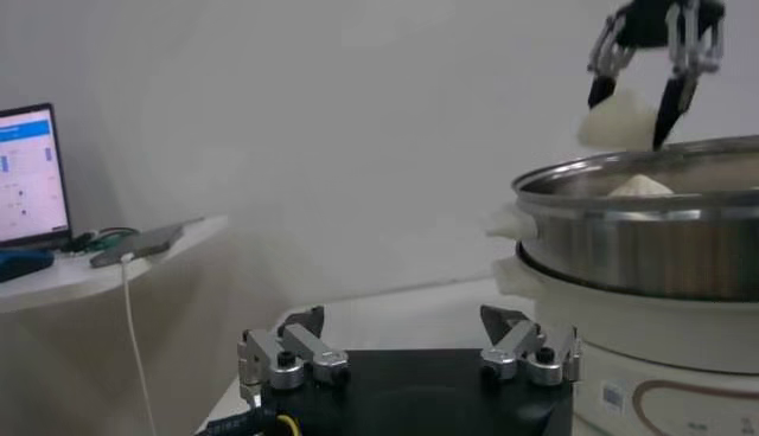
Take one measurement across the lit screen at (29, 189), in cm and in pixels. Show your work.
Real size ≈ 22.7 cm
Edges: (19, 110), (35, 235)
Size in the image = √((35 - 19)² + (235 - 110)²) = 126 px
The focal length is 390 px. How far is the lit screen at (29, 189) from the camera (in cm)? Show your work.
Distance = focal length × real size / size in the image = 390 × 22.7 / 126 = 70.3 cm
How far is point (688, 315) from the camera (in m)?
0.261
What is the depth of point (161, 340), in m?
0.834
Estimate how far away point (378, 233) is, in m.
0.751
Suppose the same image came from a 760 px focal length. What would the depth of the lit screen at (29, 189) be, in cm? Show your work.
Distance = focal length × real size / size in the image = 760 × 22.7 / 126 = 136.9 cm
